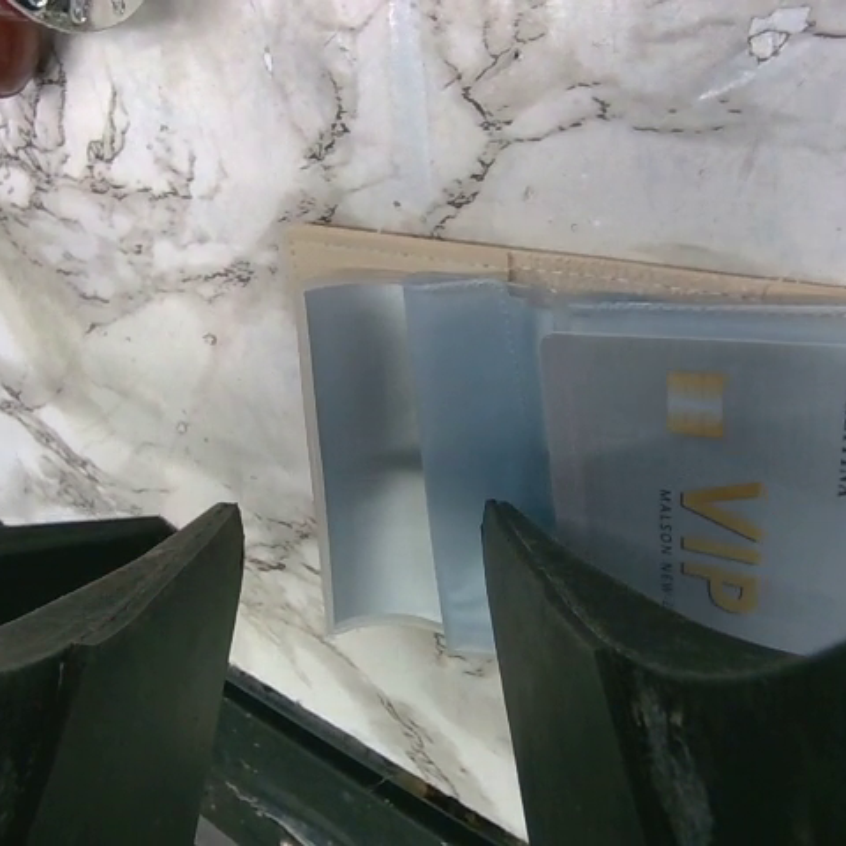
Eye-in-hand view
the grey VIP card at (719, 494) camera depth (inches): 4.4
the grey VIP card at (719, 494) offset left or right of the fingertips (inches): 2.3 right
TCP approach offset of the card holder at (402, 265) (inches): 1.6
left/right shift for the card holder at (402, 265) (inches): 0.4 right
